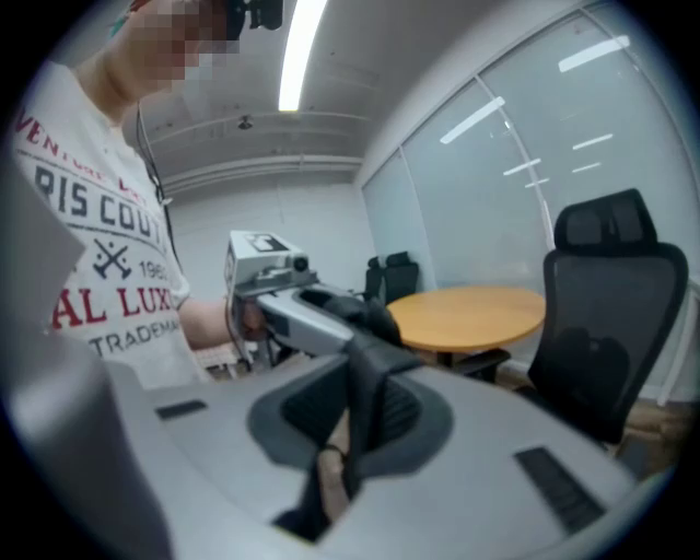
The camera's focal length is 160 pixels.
Could you figure out which of the spot at pixel (339, 141) and the round desk at (465, 308) is farther away?
the spot at pixel (339, 141)
In this picture, how far from the camera is the spot at pixel (461, 151)?
around 102 cm
Determine whether the spot at pixel (301, 226) is located at a distance greater than 100 cm from the camera.
yes
Depth reading at the spot at pixel (399, 185)?
around 180 cm
What's the range from the camera to the spot at pixel (258, 270)?
around 16 cm
checking depth order, the spot at pixel (267, 299) or the spot at pixel (405, 286) nearer the camera?
the spot at pixel (267, 299)
Quick check: how far is the spot at pixel (258, 270) from the spot at pixel (461, 151)?
around 167 cm
